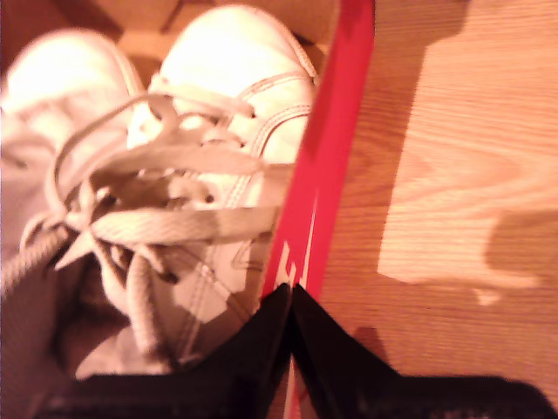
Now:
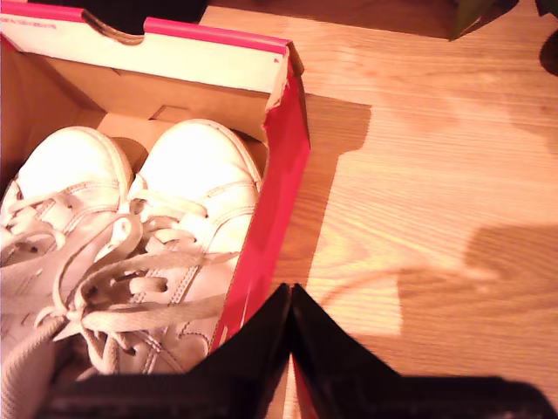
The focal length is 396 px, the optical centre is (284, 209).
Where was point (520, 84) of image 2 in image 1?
out of view
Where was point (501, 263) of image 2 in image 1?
out of view
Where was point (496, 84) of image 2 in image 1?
out of view
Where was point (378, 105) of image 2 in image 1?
out of view
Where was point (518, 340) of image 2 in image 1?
out of view
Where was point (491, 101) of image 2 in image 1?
out of view
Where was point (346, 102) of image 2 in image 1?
out of view
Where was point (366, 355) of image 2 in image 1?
on the gripper
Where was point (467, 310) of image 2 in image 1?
out of view
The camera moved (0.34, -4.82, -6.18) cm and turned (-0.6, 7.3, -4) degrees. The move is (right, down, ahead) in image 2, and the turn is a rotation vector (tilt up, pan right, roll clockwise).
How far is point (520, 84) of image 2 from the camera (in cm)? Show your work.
Same point in image 1: out of view, so can't triangulate
Depth by eye ≈ 29.6 cm
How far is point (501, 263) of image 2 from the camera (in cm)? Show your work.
Same point in image 1: out of view, so can't triangulate
Depth by eye ≈ 25.3 cm
